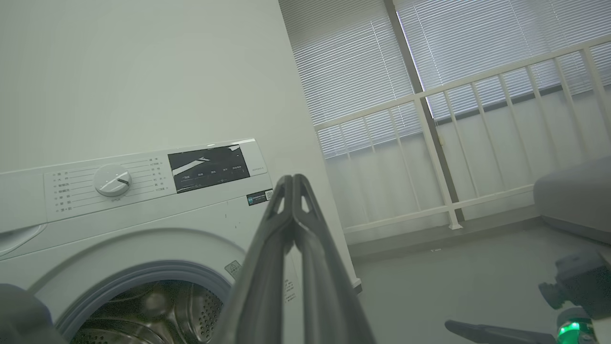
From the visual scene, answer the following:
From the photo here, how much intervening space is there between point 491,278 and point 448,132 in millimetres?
1057

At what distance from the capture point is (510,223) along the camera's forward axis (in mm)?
1482

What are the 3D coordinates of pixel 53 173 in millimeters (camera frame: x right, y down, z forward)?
(-408, 14, 364)

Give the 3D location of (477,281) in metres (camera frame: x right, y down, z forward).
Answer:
(0.811, 0.545, 1.063)

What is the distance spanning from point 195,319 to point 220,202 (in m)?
0.54

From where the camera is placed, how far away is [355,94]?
187.7 cm

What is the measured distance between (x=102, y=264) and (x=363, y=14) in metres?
2.12

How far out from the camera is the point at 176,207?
0.44 m

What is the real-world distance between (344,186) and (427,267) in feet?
2.69

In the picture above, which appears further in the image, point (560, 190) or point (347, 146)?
point (347, 146)

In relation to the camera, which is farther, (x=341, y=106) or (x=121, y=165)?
(x=341, y=106)

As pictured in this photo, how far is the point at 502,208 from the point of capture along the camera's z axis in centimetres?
165.7

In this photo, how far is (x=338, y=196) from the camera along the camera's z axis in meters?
1.92

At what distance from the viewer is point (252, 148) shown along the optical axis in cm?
55.6

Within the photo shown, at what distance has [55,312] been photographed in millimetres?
339

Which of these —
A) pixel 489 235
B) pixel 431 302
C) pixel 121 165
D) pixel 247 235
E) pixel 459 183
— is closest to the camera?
pixel 121 165

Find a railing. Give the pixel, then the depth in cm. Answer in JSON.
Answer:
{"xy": [453, 143], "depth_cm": 173.6}

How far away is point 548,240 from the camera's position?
3.866ft
